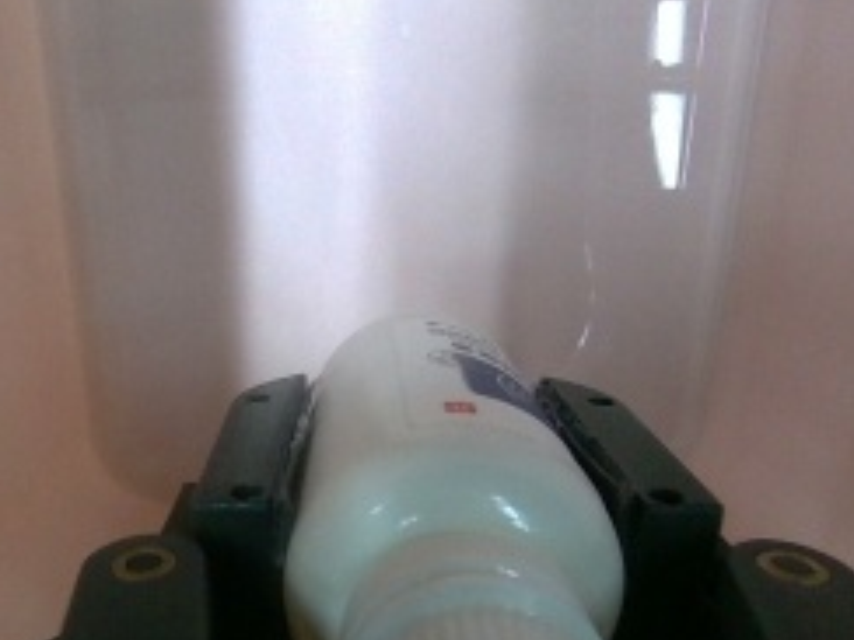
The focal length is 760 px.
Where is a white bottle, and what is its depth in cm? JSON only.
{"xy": [453, 568], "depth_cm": 6.6}
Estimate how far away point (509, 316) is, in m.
0.169
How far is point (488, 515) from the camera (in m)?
0.071
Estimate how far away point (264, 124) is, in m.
0.154
